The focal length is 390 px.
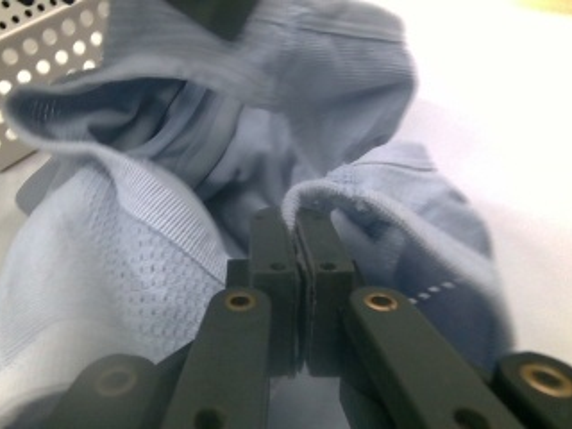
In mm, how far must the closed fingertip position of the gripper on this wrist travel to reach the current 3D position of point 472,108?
202

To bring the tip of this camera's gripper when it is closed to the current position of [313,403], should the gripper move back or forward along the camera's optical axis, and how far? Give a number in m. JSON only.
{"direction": "forward", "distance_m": 0.042}

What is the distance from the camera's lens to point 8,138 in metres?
0.269

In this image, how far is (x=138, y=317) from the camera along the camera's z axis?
9.0 cm

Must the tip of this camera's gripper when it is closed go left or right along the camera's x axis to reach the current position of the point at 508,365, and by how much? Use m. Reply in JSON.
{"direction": "right", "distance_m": 0.032}

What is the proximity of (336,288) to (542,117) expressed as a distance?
23.1 cm

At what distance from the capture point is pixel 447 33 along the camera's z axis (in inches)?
12.52

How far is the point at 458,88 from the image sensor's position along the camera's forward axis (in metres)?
0.271

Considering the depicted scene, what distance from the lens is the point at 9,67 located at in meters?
0.246

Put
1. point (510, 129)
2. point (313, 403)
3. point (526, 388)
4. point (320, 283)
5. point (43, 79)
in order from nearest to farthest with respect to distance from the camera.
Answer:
point (526, 388), point (320, 283), point (313, 403), point (510, 129), point (43, 79)

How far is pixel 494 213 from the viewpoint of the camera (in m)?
0.204

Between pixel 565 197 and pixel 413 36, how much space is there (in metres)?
0.183

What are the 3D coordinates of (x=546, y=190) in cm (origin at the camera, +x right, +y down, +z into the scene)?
(13.2, -1.2, 21.0)

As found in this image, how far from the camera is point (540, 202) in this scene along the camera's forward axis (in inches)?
8.08

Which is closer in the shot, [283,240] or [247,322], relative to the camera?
[247,322]

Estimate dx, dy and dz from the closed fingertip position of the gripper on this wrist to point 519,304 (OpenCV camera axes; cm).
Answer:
(10.0, 3.2, 6.1)

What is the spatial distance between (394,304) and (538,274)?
14.5 centimetres

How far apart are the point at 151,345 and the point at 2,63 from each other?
258 millimetres

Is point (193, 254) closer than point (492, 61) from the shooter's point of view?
Yes

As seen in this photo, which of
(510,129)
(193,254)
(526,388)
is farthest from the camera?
(510,129)

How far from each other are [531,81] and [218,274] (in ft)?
0.869

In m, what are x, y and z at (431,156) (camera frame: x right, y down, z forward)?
(0.085, -0.034, 0.235)

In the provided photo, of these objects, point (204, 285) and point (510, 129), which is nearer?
point (204, 285)

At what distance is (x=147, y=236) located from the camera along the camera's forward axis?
9.8cm

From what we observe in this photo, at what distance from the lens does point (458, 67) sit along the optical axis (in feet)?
0.940

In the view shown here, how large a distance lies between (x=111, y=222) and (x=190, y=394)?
0.219 feet

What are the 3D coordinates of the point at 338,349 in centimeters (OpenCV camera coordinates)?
(1.0, 2.7, 7.7)
